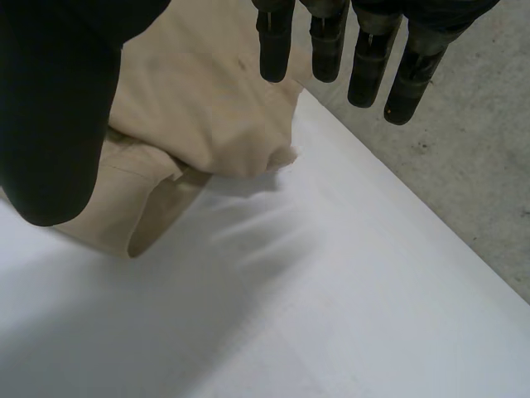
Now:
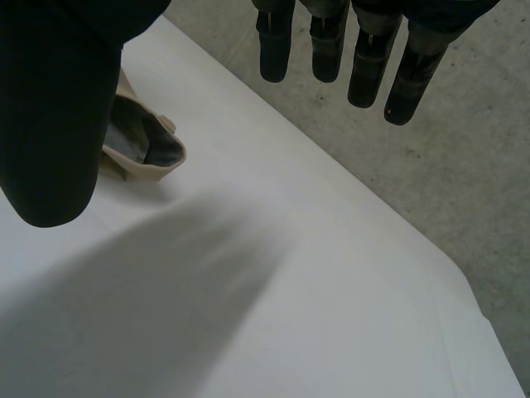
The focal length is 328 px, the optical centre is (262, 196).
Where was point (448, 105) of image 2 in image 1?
out of view
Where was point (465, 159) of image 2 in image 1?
out of view
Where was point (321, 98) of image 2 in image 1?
[424, 146]
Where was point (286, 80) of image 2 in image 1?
[387, 124]
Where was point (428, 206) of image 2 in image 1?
out of view
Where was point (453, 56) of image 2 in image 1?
out of view
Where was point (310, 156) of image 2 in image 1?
[407, 206]
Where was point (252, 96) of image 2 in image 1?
[350, 138]
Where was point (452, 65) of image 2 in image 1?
out of view
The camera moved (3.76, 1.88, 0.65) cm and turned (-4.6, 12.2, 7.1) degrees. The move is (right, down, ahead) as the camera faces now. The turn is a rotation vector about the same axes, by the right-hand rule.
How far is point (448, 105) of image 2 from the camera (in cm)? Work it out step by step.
Match in image 1: out of view, so can't triangulate
Depth ≈ 58.9 cm
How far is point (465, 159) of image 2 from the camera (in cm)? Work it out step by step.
Match in image 1: out of view, so can't triangulate
Depth ≈ 60.5 cm
